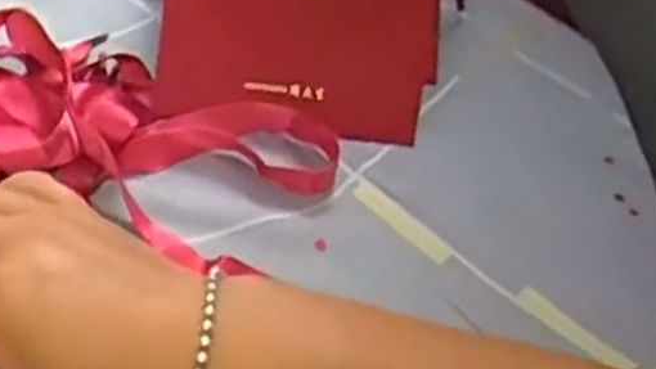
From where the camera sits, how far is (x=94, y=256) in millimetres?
332

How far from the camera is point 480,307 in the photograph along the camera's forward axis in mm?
435

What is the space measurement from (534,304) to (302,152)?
5.51 inches

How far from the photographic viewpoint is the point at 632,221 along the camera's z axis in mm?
491

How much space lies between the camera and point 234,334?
1.049ft

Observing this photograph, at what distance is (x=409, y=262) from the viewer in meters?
0.447

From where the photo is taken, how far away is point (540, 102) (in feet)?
1.793

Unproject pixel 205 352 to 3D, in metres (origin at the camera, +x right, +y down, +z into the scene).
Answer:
(-0.043, 0.059, 0.319)

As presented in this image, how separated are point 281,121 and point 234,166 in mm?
33

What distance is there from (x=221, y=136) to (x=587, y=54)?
241 mm

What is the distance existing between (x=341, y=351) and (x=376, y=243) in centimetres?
14.0

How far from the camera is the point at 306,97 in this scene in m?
0.496

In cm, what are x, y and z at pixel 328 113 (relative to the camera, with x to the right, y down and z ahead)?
(-0.1, -3.8, 50.1)

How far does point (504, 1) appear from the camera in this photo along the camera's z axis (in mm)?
593

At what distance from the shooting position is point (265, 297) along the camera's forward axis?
0.331 meters

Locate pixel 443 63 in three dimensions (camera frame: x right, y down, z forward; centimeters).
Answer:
(6.6, -7.1, 56.1)

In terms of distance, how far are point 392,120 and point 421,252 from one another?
0.084 m
